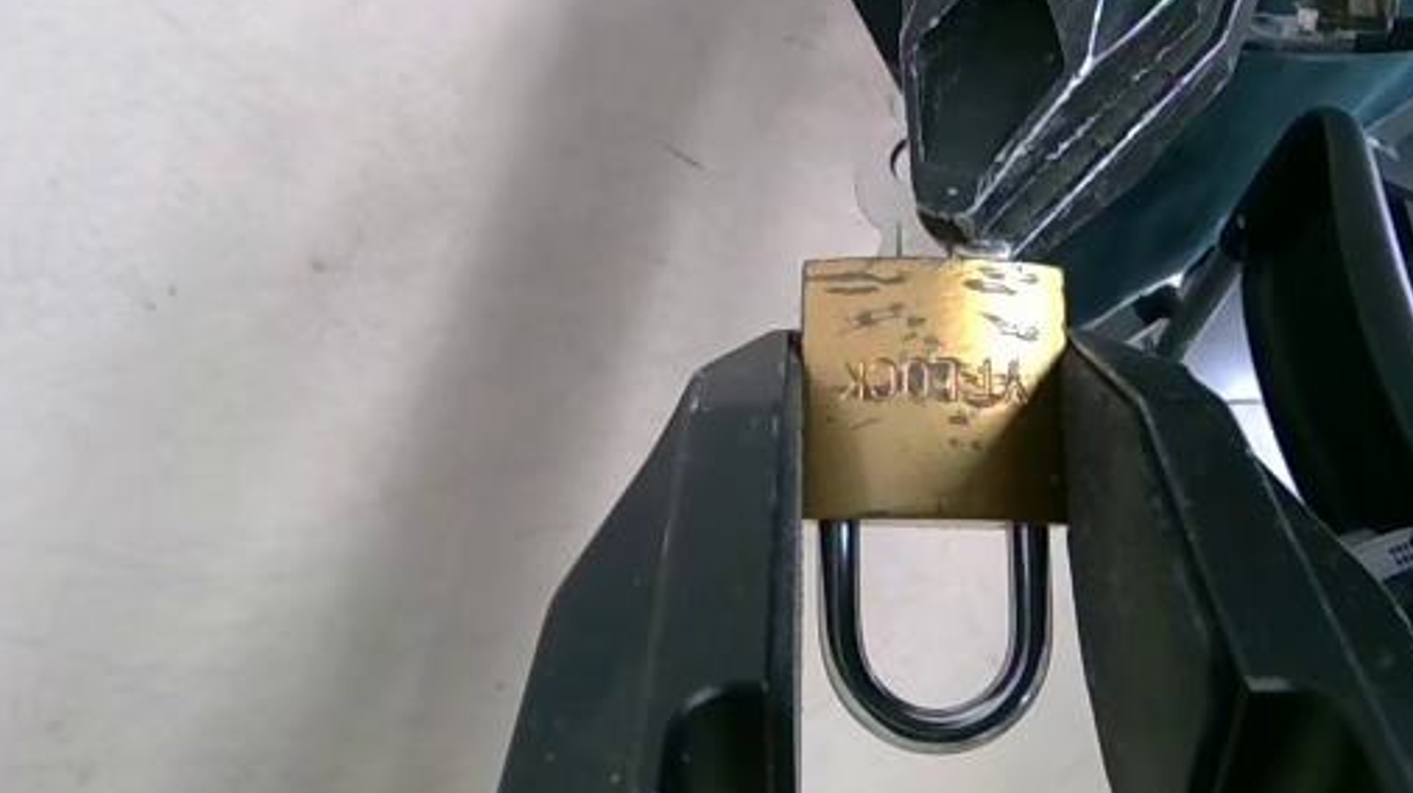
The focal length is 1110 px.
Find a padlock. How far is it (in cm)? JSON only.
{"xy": [928, 353], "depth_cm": 9.2}
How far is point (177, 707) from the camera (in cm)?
15.6
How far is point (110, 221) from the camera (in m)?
0.190
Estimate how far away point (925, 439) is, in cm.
8.9
